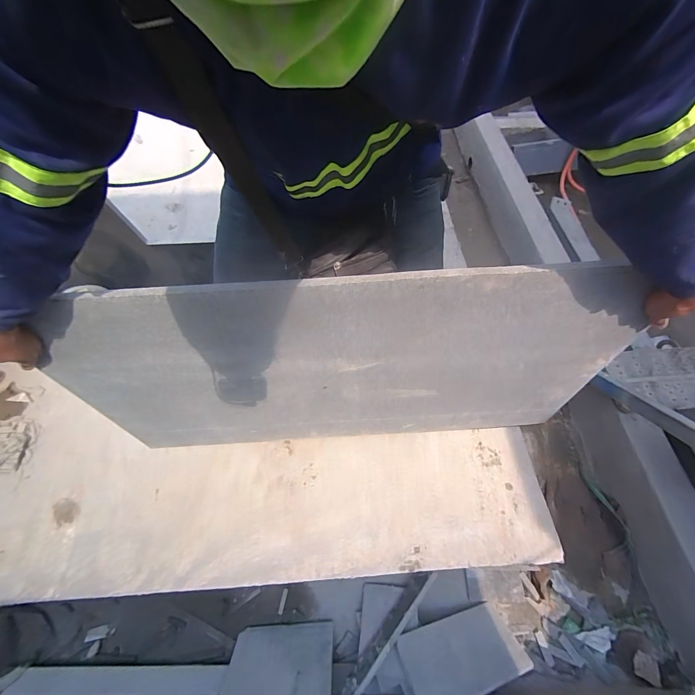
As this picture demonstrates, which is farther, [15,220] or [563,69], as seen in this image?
[15,220]

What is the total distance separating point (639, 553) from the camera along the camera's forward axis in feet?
3.19

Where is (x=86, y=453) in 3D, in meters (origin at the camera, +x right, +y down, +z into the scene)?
(-0.834, 0.341, 1.027)

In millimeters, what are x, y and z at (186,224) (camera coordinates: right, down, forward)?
(-799, -611, 1596)

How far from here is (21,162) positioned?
259mm

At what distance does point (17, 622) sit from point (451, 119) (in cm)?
160.3

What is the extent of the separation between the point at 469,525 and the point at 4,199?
1121mm

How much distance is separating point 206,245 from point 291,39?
2.999ft

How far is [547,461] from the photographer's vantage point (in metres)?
1.18

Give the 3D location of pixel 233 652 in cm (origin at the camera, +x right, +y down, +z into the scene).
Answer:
(-31.8, 84.8, 89.2)

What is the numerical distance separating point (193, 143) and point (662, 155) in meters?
2.13

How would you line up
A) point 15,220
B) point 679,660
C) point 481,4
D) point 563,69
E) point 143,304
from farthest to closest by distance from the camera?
point 679,660, point 143,304, point 15,220, point 563,69, point 481,4

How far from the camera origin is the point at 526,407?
2.840 ft

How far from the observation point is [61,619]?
37.73 inches

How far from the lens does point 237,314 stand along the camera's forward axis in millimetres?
526

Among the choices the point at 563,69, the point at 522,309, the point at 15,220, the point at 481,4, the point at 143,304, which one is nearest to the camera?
the point at 481,4

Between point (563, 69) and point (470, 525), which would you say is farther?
point (470, 525)

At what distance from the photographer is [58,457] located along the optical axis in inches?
40.34

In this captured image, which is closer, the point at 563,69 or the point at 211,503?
the point at 563,69

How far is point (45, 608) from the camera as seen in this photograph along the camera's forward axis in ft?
3.18

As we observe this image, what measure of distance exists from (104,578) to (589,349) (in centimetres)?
132.0

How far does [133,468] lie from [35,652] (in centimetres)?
54.1

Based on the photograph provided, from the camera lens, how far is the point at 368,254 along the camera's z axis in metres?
0.52
